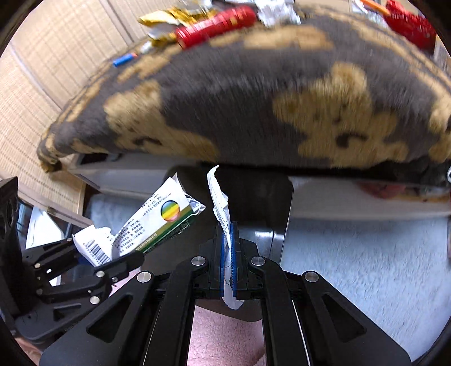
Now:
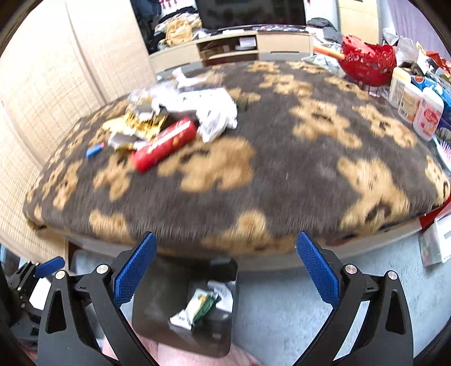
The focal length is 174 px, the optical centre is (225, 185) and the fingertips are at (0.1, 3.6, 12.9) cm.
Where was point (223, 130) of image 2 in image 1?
[287, 20]
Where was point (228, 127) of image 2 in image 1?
[291, 22]
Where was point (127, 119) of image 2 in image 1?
[171, 12]
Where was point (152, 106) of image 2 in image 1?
[201, 3]
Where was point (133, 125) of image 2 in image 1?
[178, 17]
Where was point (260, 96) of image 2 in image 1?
[316, 16]
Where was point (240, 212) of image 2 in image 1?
[334, 62]
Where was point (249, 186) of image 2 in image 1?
[333, 50]
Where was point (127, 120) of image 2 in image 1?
[171, 13]
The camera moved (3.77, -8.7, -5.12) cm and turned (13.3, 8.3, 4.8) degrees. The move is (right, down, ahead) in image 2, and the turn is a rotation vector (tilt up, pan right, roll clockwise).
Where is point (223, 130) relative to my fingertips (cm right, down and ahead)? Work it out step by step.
Match in image 1: (287, 20)
Lens distortion: too large to triangulate
Estimated depth ≈ 22.0 cm
Right of the camera ≈ -0.2 cm
Down from the camera ≈ -7.2 cm
From the fingertips = (right, down, depth) − fingertips = (-0.2, -7.2, 22.0) − (0.1, 3.6, 12.9) = (-0.3, -10.8, 9.1) cm
If I closed now, would that point be between the fingertips? no
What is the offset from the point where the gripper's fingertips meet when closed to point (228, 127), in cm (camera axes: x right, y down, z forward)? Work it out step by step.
Match in image 1: (291, 22)
Lens distortion: too large to triangulate
Estimated depth ≈ 22.9 cm
Right of the camera ≈ 0.5 cm
Down from the camera ≈ -7.8 cm
From the fingertips = (right, down, depth) − fingertips = (0.5, -7.8, 22.9) − (0.1, 3.6, 12.9) = (0.4, -11.4, 10.0) cm
If I closed now, would that point be between the fingertips? no
